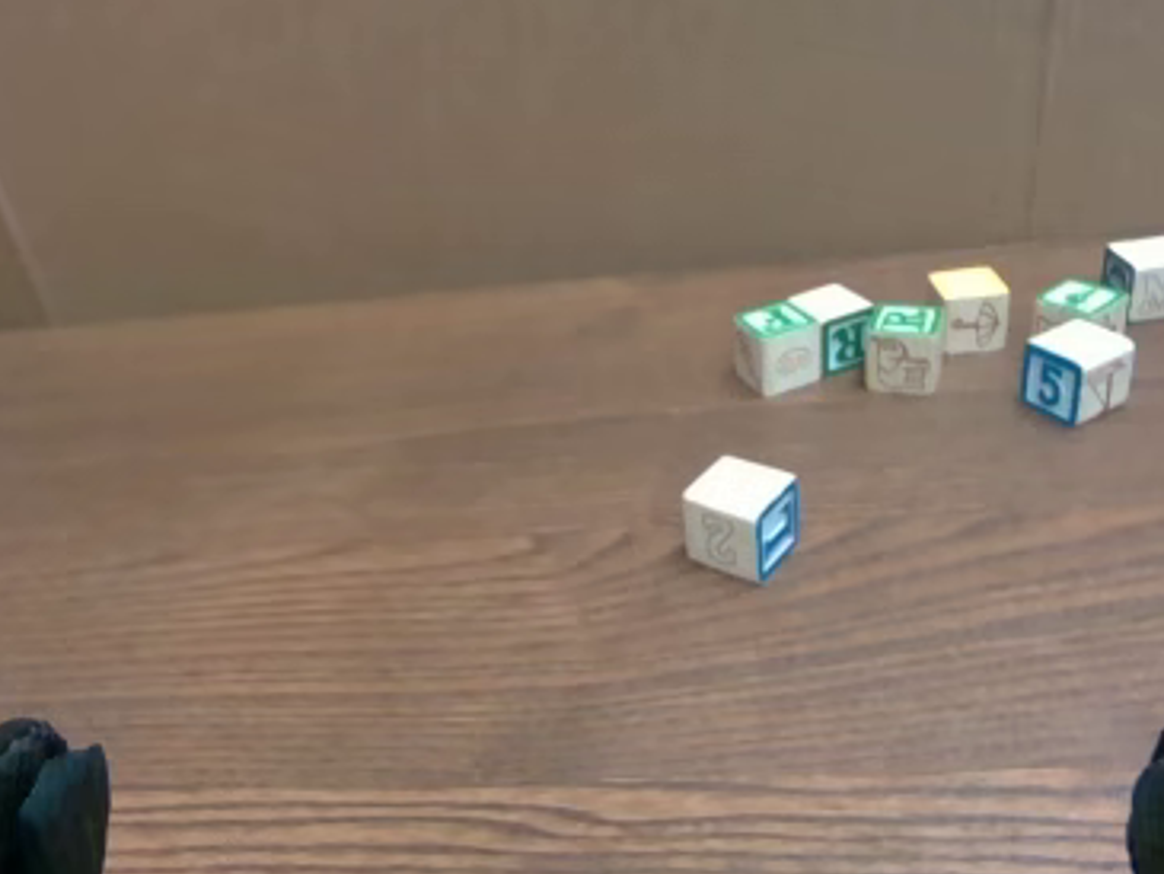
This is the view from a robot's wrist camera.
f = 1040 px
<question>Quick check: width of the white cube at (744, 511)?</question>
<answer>The span of the white cube at (744, 511) from edge to edge is 4 centimeters.</answer>
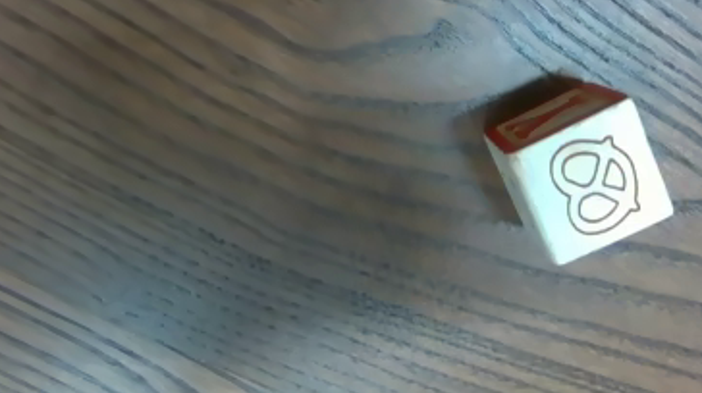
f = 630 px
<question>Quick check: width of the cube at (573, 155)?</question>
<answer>The span of the cube at (573, 155) from edge to edge is 3 centimeters.</answer>
